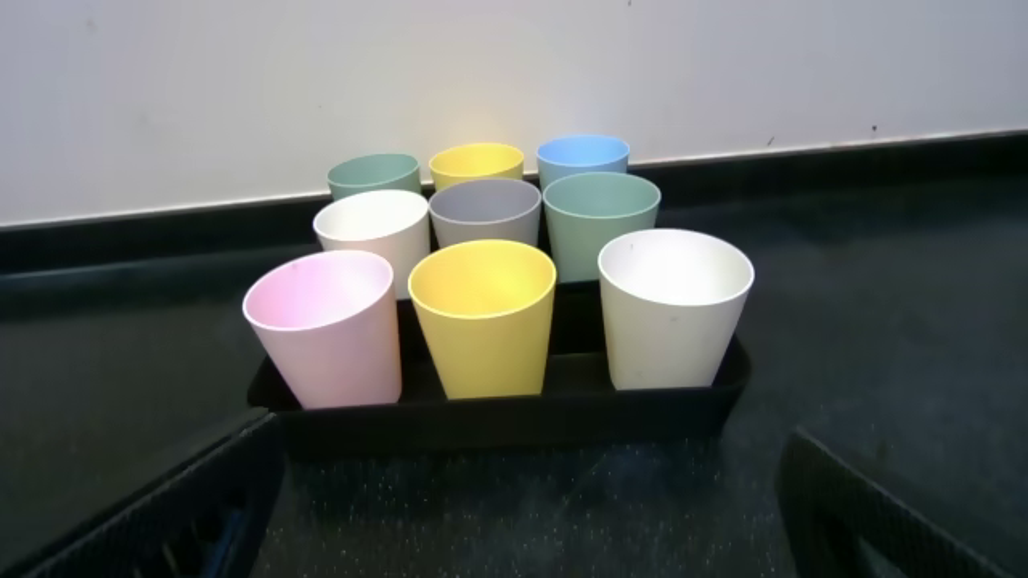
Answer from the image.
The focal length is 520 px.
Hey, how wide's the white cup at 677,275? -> about 6.4 centimetres
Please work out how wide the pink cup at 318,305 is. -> about 6.7 centimetres
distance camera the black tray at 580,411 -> about 27.1 centimetres
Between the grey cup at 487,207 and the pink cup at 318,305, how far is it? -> about 13.7 centimetres
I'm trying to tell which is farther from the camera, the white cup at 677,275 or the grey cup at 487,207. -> the grey cup
